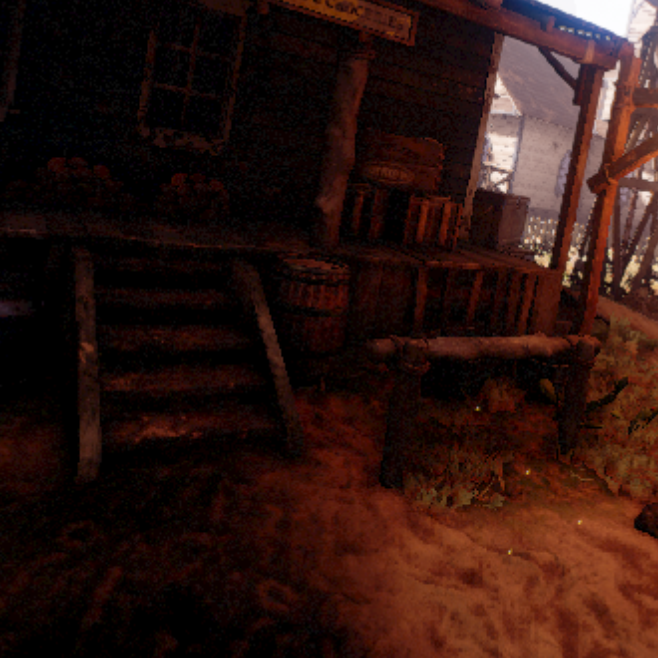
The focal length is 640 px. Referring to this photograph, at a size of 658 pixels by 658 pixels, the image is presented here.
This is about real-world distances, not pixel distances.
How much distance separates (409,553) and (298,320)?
217 centimetres

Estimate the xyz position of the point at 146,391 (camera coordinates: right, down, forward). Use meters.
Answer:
(-1.06, 0.33, 4.23)

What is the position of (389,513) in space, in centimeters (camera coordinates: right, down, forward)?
(38, 101, 382)

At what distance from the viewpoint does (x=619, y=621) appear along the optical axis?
3.10 metres

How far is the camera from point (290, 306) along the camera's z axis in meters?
5.17

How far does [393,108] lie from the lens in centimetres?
780

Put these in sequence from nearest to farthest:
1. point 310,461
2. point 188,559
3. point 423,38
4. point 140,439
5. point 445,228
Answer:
point 188,559
point 140,439
point 310,461
point 445,228
point 423,38

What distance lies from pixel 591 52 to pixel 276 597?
605 centimetres

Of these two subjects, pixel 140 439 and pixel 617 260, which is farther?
pixel 617 260

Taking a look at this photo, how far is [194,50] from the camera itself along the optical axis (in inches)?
264

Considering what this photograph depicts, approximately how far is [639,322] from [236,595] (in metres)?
7.92

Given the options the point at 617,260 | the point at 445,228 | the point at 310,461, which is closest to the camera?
the point at 310,461

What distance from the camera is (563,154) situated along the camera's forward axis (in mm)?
28503

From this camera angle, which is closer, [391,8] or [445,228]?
[391,8]

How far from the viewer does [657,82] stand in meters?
11.2

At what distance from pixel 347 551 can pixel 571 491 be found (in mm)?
1732

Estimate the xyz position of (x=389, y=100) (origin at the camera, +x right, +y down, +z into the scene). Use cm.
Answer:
(78, -291, 775)

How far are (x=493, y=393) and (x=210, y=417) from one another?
95.7 inches

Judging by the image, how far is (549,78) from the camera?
1154 inches

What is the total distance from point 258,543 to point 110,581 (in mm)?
674

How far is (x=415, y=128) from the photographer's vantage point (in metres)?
8.02

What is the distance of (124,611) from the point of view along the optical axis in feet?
9.72

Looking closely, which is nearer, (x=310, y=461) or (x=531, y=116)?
(x=310, y=461)
